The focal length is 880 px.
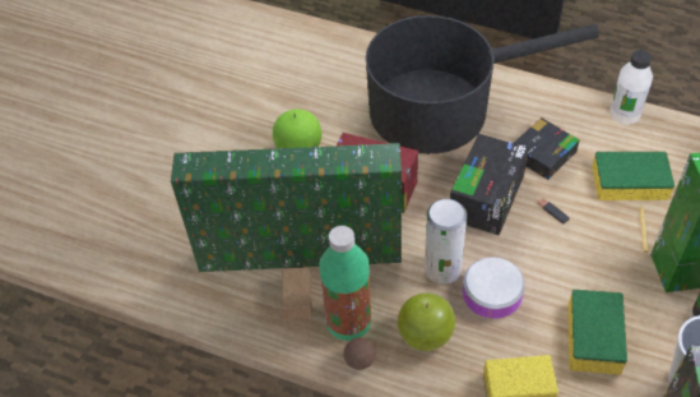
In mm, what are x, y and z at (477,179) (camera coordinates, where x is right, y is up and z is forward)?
(186, 28, 1281)

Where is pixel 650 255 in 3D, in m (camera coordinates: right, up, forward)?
(0.438, -0.083, 1.261)

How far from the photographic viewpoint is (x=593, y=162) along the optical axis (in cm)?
136.0

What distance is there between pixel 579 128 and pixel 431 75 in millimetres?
267

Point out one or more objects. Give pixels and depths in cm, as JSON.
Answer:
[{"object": "sponge", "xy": [633, 175], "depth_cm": 131.4}, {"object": "can", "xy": [494, 287], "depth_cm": 119.7}, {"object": "pot", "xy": [436, 75], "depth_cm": 151.1}]

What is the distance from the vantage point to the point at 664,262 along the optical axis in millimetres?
1210

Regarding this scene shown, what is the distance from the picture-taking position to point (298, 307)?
1200mm

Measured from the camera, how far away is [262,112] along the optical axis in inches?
58.14

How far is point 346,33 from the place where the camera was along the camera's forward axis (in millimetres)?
1594

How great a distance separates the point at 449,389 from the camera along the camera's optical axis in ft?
3.743

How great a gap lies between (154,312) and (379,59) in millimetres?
543

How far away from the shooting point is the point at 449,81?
4.929 feet

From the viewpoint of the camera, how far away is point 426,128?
1.357 m
